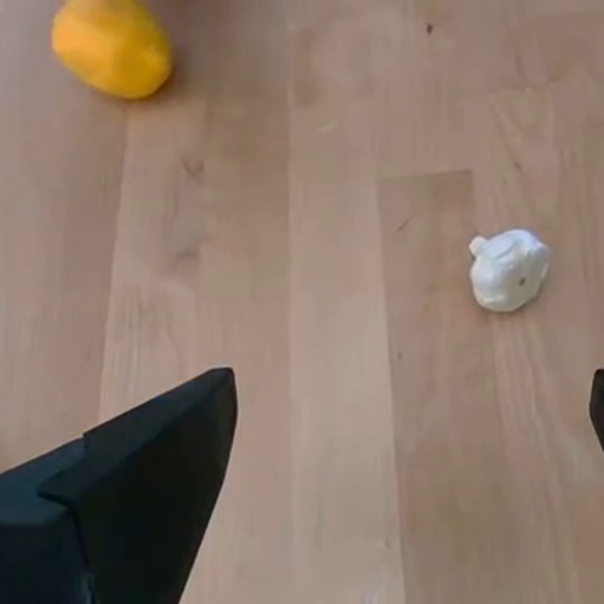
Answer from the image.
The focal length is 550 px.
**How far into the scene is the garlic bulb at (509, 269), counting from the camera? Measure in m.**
0.227 m.

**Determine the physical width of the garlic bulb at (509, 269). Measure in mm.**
34 mm.

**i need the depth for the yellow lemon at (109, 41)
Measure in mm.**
274 mm.

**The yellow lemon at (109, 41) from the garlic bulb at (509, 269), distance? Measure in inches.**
9.1 in.

